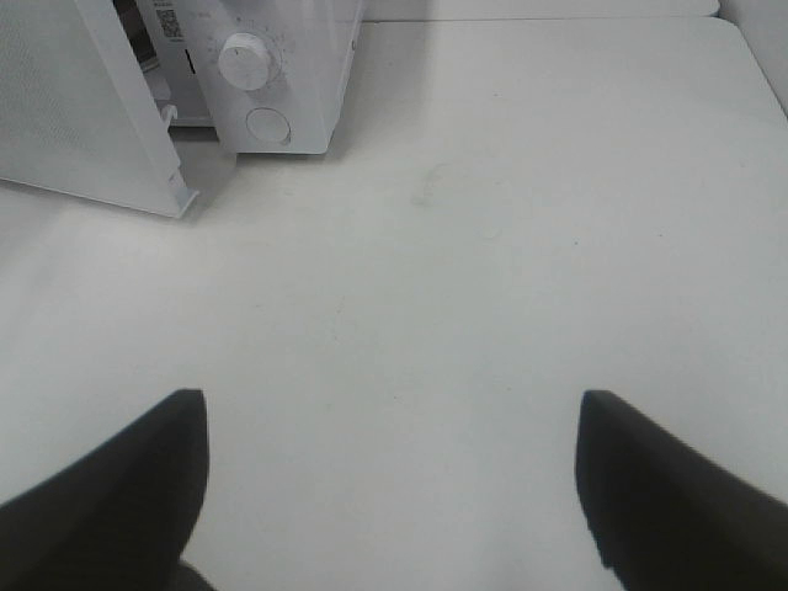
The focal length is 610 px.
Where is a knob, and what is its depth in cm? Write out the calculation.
Position in the image: (244, 58)
Edges: (235, 87), (257, 37)
Size in the image = √((257 − 235)² + (87 − 37)²) = 55 px
True size ≈ 4.0 cm
Distance = focal length × true size ÷ size in the image = 610 × 4.0 ÷ 55 = 44.4 cm
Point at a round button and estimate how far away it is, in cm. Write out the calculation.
Position in the image: (266, 123)
Edges: (248, 126), (289, 126)
Size in the image = 289 − 248 = 41 px
True size ≈ 3.5 cm
Distance = focal length × true size ÷ size in the image = 610 × 3.5 ÷ 41 = 52.1 cm
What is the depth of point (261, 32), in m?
0.442
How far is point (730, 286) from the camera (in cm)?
43.3
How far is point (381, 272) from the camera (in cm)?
45.8
